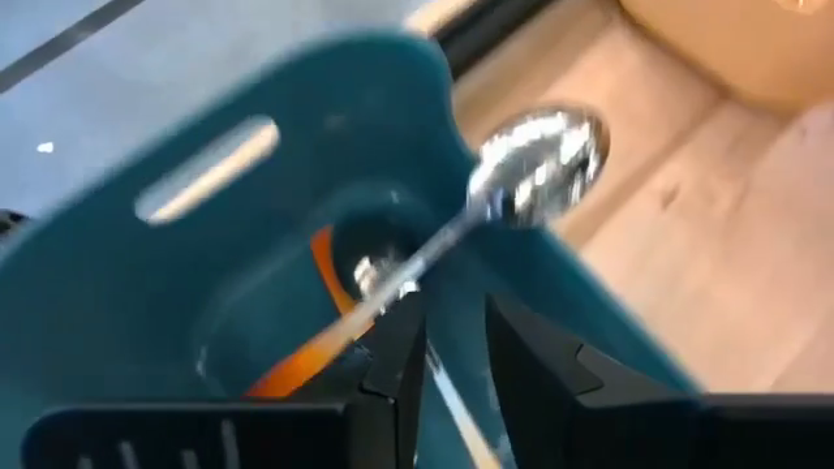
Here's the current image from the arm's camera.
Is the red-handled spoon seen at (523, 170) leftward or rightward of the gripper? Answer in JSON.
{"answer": "right"}
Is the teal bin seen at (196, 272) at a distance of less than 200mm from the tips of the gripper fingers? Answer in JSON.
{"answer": true}
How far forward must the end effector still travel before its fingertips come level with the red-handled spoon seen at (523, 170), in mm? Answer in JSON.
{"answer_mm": 37}
